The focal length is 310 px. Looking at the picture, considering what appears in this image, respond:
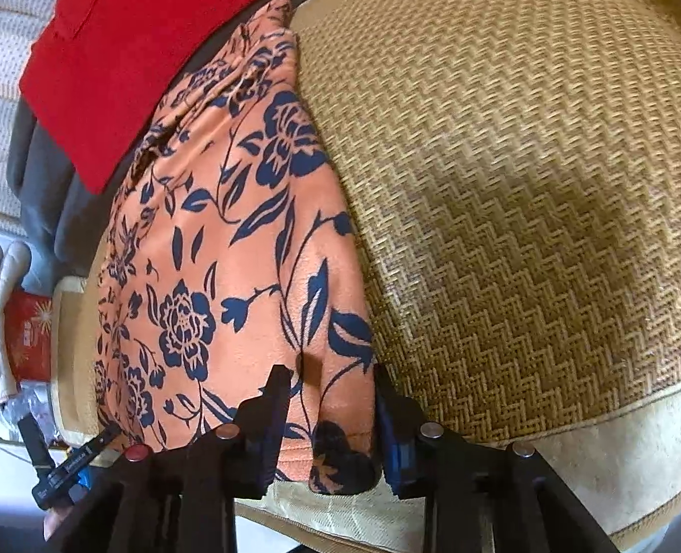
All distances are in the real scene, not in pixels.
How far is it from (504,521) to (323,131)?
0.631ft

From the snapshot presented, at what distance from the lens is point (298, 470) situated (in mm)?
138

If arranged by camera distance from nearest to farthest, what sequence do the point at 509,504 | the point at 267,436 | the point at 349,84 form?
the point at 509,504, the point at 267,436, the point at 349,84

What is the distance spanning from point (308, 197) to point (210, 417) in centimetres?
15.1

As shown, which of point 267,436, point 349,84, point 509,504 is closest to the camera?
point 509,504

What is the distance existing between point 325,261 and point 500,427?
0.317ft

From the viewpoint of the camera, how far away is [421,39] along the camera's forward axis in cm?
14.5

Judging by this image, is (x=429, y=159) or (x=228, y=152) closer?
(x=429, y=159)

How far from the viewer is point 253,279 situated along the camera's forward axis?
6.38 inches

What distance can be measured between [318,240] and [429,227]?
0.156 feet

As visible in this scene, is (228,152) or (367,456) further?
(228,152)

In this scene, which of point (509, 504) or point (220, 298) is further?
point (220, 298)

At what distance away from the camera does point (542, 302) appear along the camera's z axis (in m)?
0.10

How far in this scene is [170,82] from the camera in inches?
14.55

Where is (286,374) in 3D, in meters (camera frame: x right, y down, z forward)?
(-0.020, 0.037, 0.111)

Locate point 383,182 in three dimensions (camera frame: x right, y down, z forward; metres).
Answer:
(0.021, -0.044, 0.141)

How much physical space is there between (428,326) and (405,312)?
0.038 ft

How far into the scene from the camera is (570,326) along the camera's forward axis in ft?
0.29

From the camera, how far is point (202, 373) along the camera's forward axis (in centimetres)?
18.2

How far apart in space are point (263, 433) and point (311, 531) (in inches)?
4.11

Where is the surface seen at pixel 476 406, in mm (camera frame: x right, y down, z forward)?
(53, 49, 103)

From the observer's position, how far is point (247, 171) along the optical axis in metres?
0.18

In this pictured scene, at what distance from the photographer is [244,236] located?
6.64 inches
